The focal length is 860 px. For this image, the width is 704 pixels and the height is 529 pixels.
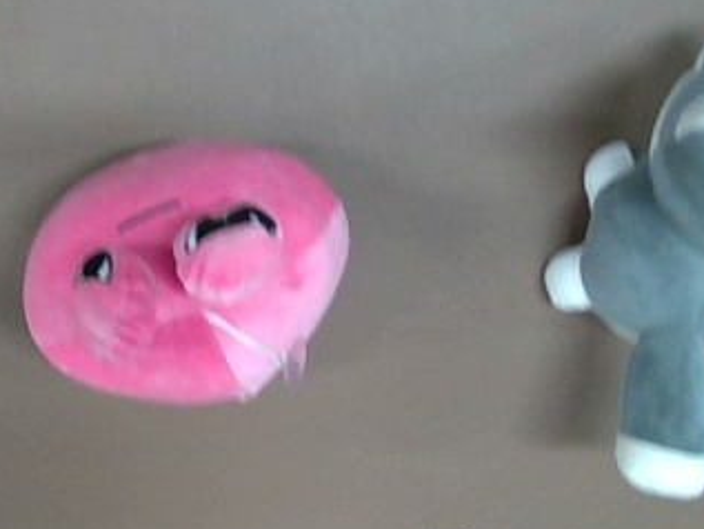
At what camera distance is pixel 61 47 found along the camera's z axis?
51.4 centimetres

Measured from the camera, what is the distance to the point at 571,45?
1.853ft

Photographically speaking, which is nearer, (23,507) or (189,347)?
(189,347)

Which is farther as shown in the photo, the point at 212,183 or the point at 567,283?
the point at 567,283

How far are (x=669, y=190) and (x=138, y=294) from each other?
0.288 m

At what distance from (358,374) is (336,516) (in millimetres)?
110

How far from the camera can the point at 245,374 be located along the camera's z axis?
0.459m

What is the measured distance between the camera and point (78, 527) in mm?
598

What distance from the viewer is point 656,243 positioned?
51.7cm

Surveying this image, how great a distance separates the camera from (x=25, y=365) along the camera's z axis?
0.562 meters

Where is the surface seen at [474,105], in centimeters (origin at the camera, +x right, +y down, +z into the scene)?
(7.7, -10.2, 56.5)

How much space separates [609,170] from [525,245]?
0.237 feet

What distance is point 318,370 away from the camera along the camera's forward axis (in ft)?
1.953

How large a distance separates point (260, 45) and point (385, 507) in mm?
336

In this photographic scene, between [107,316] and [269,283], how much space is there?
9.4 centimetres

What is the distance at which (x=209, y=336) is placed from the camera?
43.1 cm

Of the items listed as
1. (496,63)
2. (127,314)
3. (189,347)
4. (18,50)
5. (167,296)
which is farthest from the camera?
(496,63)

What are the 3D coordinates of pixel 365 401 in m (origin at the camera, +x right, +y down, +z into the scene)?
(0.007, 0.095, 0.606)

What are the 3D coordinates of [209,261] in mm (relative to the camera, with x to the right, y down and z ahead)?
(-63, -1, 376)

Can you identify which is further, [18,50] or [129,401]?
[129,401]

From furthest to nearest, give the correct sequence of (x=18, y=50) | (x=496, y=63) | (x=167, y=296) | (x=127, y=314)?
(x=496, y=63) > (x=18, y=50) > (x=167, y=296) > (x=127, y=314)

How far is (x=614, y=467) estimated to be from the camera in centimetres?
64.9

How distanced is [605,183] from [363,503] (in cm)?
27.5
